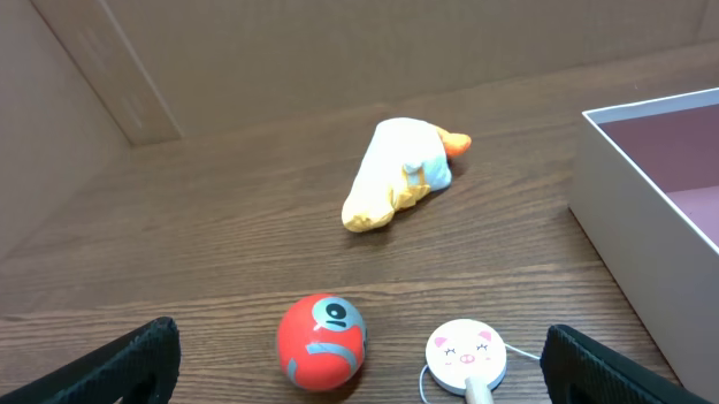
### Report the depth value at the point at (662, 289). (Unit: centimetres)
Around 20.5 centimetres

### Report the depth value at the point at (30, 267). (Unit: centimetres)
Around 45.3 centimetres

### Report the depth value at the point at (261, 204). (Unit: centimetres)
Around 44.6 centimetres

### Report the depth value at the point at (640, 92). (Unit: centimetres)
Around 45.0 centimetres

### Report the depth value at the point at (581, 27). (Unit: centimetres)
Around 51.0 centimetres

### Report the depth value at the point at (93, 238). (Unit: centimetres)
Around 47.3 centimetres

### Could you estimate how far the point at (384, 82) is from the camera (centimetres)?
Around 58.0 centimetres

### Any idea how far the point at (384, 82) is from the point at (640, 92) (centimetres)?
Around 33.5 centimetres

